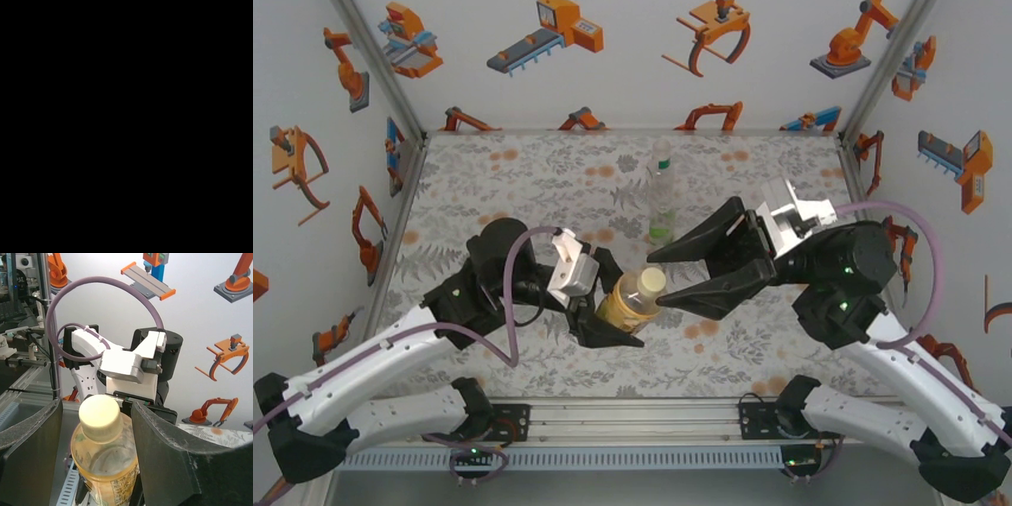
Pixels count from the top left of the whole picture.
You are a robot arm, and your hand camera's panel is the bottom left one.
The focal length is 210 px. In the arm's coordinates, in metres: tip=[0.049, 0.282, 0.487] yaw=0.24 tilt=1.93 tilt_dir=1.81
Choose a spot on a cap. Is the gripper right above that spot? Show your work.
Cap: at (99, 418)
Going straight down, the gripper lands at: (96, 405)
Offset right in the image ≈ 0.002 m
Offset up in the image ≈ -0.013 m
Image right, in the arm's axes = (cos(yaw), sin(yaw)) = (cos(0.24), sin(0.24)) = (0.971, 0.238)
Image up, in the arm's axes = (-sin(yaw), cos(yaw)) = (-0.238, 0.971)
Move = offset right · image right + offset up · image up = 0.002 · (0.971, 0.238) + (-0.013) · (-0.238, 0.971) = (0.005, -0.012) m
Target = tip + move = (0.049, 0.282) + (0.005, -0.012) = (0.054, 0.270) m
Length of the move = √(0.005² + (-0.012)²) = 0.013 m
Lined up (within 0.02 m)? 0.013 < 0.02, so yes
